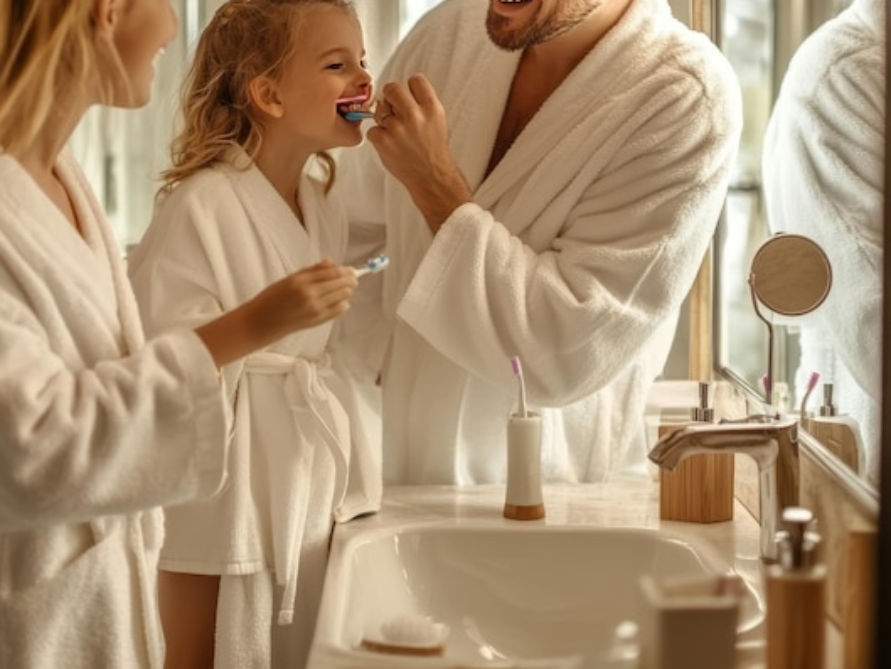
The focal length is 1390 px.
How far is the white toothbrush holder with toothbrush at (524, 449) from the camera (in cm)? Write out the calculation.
Edges: (518, 357), (518, 520)
Actual size across the line of sight ~ 18.6 cm
Size in pixels = 520 - 357 = 163 px
Depth = focal length * actual size / size in pixels = 1390 * 18.6 / 163 = 158.6 cm
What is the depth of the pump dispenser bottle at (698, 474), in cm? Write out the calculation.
Edges: (695, 405), (697, 523)
Actual size across the line of sight ~ 13.4 cm
Size in pixels = sqrt((697 - 695)**2 + (523 - 405)**2) = 118 px
Depth = focal length * actual size / size in pixels = 1390 * 13.4 / 118 = 157.8 cm
